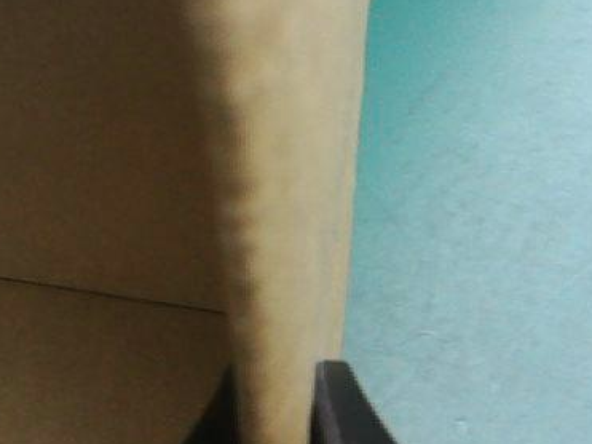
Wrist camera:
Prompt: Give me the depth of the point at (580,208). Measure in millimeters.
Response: I'd say 268mm.

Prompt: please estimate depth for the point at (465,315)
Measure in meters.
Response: Around 0.248m.

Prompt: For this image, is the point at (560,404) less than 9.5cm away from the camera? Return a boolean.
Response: false

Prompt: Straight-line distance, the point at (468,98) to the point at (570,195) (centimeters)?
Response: The distance is about 5.1cm.

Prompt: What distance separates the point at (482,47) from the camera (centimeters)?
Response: Approximately 30.4cm.

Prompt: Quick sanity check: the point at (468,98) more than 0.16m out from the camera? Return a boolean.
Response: true

